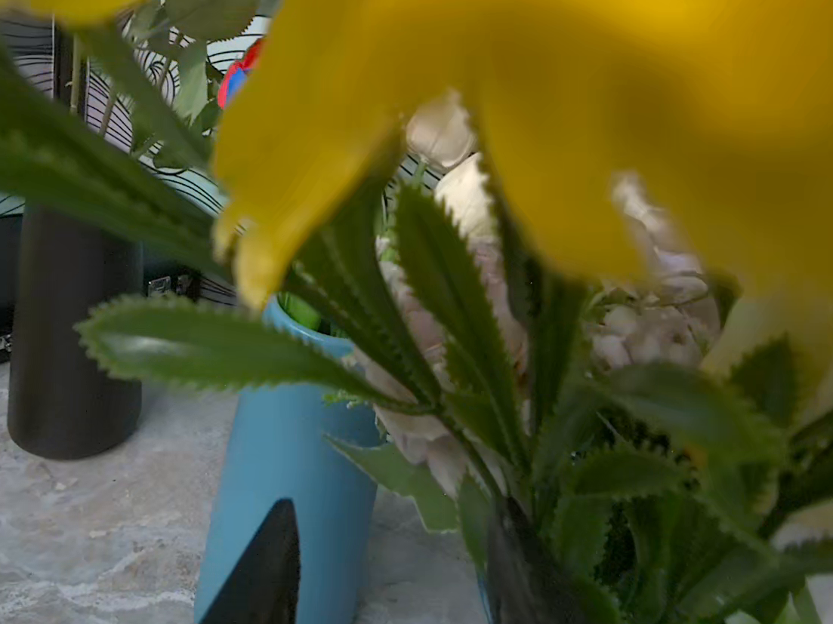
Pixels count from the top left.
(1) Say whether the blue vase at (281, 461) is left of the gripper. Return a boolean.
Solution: True
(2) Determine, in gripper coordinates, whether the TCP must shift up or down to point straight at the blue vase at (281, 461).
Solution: You'd move down.
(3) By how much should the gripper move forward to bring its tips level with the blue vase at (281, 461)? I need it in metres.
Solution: 0.118 m ahead.
